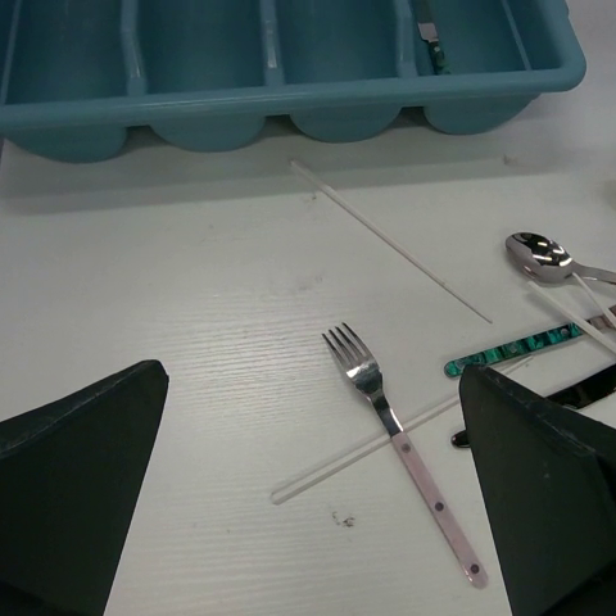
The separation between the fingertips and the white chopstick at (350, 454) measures 0.238 m.
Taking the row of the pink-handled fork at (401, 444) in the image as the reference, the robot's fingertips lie above it.
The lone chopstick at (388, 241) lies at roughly 0.440 m from the camera.
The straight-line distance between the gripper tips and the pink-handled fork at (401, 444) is 0.244 m.
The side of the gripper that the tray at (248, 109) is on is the left.
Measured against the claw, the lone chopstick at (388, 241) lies right.
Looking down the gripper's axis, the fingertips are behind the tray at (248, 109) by 0.287 m.
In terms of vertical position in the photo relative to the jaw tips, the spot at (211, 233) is further up.
